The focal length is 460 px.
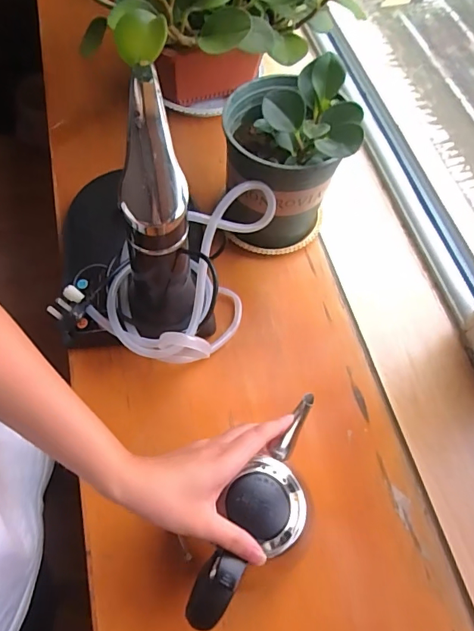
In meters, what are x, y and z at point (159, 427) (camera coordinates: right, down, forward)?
(-0.098, 0.139, 0.543)

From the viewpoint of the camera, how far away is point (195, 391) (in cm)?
56.0

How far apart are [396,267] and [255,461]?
0.394 m

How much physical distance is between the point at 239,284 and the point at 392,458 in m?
0.284

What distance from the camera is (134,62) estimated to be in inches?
18.89

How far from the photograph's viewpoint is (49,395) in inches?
13.50

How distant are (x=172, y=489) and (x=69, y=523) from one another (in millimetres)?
919

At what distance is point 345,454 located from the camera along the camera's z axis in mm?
540

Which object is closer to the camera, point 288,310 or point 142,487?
point 142,487

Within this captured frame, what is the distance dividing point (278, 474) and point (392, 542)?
0.196 metres

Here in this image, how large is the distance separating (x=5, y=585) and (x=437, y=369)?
54.2 cm

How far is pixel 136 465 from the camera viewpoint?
0.345 m

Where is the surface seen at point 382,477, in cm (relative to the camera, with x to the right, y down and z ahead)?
(15.7, 18.6, 53.6)

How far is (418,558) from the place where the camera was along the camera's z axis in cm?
50.6

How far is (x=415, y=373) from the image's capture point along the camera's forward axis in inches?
23.74

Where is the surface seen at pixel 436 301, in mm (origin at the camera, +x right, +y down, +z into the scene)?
(257, -14, 653)

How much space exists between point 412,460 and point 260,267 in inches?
11.91

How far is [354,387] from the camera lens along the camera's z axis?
0.581 meters

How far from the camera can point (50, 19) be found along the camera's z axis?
0.871 metres
